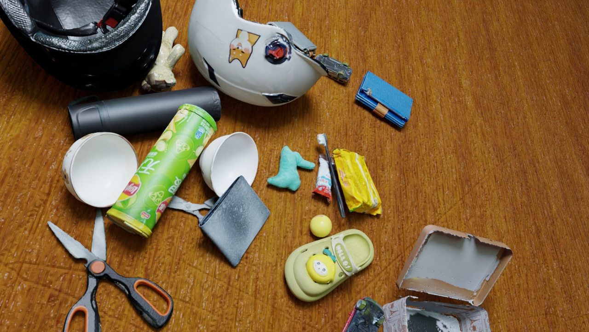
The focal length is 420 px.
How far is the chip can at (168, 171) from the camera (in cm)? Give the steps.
Edges: (206, 111), (124, 229)
Real size across the line of sight ~ 22.7 cm
Apparent size = sqrt((206 - 124)**2 + (229 - 111)**2) = 144 px
Distance from the camera = focal length * real size / apparent size = 420 * 22.7 / 144 = 66.2 cm
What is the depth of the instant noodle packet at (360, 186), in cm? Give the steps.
Edges: (347, 150), (366, 213)
Real size across the line of sight ~ 12.9 cm
Apparent size = sqrt((366 - 347)**2 + (213 - 150)**2) = 66 px
Distance from the camera = focal length * real size / apparent size = 420 * 12.9 / 66 = 82.1 cm
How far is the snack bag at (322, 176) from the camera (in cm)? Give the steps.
Edges: (322, 154), (322, 195)
Real size across the line of sight ~ 8.1 cm
Apparent size = 195 - 154 = 41 px
Distance from the camera = focal length * real size / apparent size = 420 * 8.1 / 41 = 83.0 cm
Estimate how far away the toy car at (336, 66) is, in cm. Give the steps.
Edges: (315, 57), (351, 75)
Real size across the line of sight ~ 9.2 cm
Apparent size = sqrt((351 - 315)**2 + (75 - 57)**2) = 40 px
Distance from the camera = focal length * real size / apparent size = 420 * 9.2 / 40 = 96.6 cm
